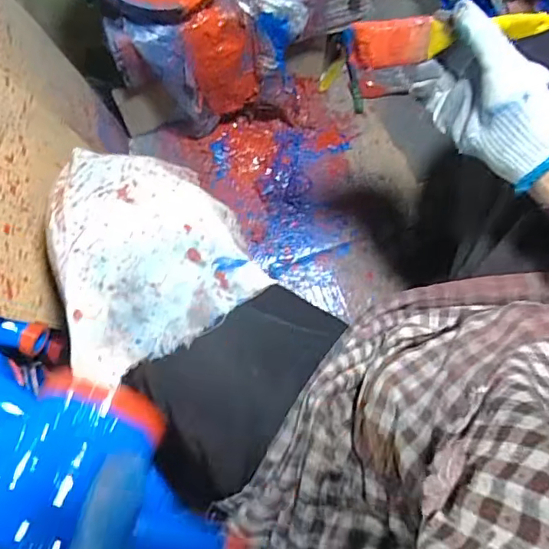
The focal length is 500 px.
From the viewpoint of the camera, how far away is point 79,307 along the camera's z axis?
38.1 cm

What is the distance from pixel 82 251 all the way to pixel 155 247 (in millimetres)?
58

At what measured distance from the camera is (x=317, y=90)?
0.941 meters

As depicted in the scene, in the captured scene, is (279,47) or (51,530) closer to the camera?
(51,530)

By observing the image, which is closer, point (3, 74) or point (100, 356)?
point (100, 356)

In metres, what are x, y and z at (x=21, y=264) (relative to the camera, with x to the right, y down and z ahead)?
(-0.250, -0.010, 0.476)

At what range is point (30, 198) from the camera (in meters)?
0.503

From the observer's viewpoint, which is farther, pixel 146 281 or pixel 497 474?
pixel 146 281

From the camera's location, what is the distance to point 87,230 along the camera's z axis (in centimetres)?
39.4

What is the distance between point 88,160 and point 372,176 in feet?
1.973

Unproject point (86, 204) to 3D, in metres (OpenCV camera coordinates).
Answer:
(-0.156, -0.058, 0.398)

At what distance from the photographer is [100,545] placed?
0.231 m

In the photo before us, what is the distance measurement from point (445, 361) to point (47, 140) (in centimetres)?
48.2

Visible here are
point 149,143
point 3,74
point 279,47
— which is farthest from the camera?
point 149,143

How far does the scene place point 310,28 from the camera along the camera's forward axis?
74.1 centimetres

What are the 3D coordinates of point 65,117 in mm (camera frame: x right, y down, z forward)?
(-277, -208, 623)

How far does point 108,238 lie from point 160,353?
0.336ft

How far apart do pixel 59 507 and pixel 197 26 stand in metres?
0.601

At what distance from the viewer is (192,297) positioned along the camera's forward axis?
16.37 inches

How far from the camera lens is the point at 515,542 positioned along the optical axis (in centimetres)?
20.7

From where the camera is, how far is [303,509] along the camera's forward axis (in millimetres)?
374

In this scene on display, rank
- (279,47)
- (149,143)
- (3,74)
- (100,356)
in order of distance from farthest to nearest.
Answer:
(149,143) > (279,47) > (3,74) > (100,356)

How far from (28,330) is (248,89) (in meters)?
0.504
